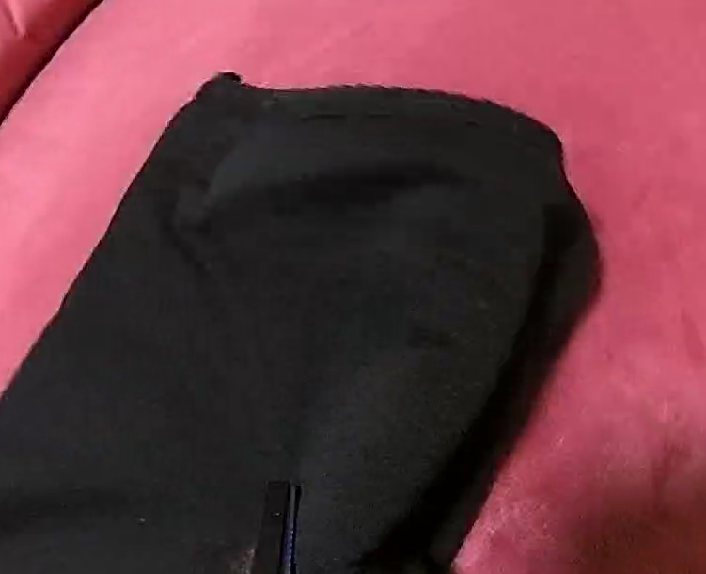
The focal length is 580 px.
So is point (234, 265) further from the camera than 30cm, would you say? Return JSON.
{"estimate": false}
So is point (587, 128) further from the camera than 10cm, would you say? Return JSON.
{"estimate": true}
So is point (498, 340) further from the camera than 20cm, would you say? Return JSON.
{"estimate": false}
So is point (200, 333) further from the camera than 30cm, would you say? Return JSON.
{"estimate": false}
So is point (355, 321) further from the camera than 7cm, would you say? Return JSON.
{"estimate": true}
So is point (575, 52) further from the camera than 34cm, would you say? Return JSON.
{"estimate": false}
